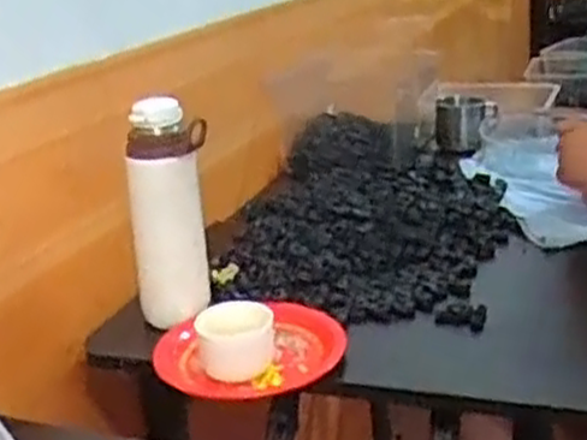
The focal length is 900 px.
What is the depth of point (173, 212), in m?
0.830
